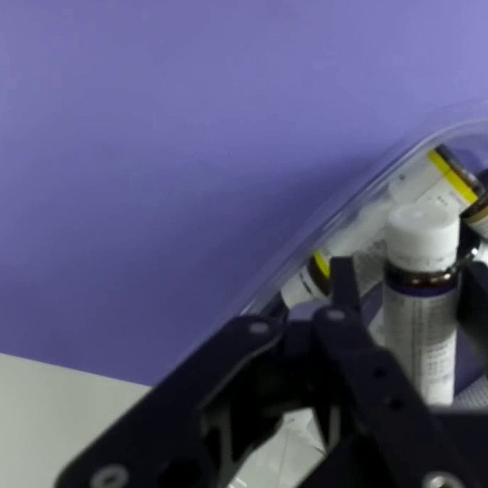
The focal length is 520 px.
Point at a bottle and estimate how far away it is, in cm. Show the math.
Pixel: (422, 229)
Opposite edges: (383, 301), (457, 304)
Size in the image = sqrt((457 - 383)**2 + (304 - 301)**2) = 74 px
Real size ~ 2.3 cm
Depth = focal length * real size / size in the image = 520 * 2.3 / 74 = 16.2 cm
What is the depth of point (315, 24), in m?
0.196
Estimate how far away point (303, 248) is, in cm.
22.1
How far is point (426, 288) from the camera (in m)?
0.158
